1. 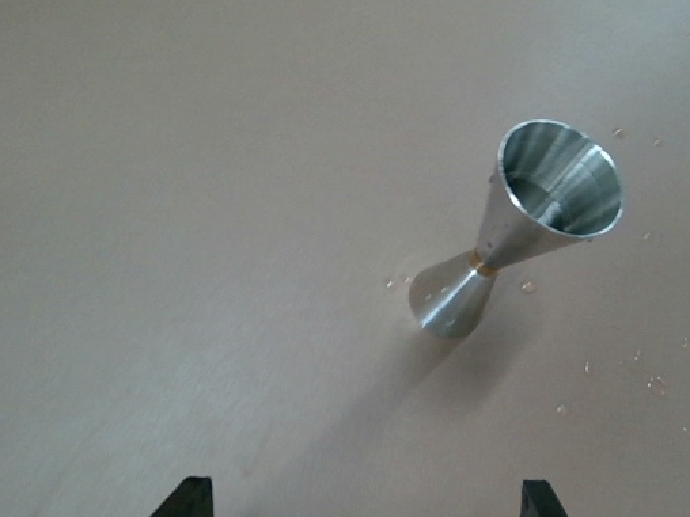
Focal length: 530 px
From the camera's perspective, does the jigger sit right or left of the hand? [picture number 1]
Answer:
right
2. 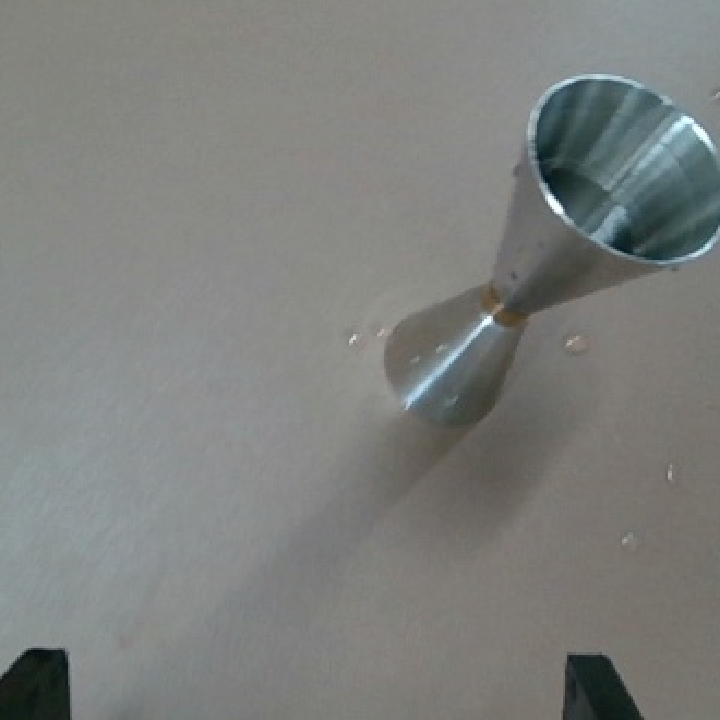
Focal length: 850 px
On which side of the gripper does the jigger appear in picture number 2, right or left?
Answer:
right
